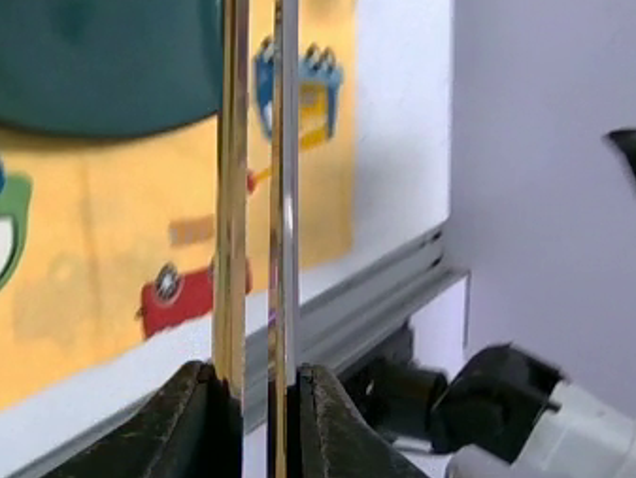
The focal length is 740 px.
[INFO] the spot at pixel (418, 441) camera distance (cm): 58.6
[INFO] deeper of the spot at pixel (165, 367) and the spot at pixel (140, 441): spot at pixel (165, 367)
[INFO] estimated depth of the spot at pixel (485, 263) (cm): 86.6
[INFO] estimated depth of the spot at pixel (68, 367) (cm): 32.3
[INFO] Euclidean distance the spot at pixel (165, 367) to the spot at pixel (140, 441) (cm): 29.7
